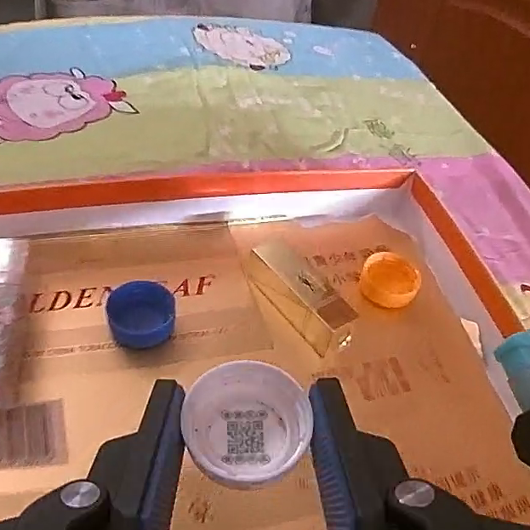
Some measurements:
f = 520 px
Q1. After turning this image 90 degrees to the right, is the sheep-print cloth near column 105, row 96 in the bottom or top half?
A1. top

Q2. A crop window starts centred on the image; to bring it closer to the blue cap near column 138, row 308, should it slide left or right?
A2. left

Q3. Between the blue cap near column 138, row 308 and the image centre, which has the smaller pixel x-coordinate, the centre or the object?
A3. the object

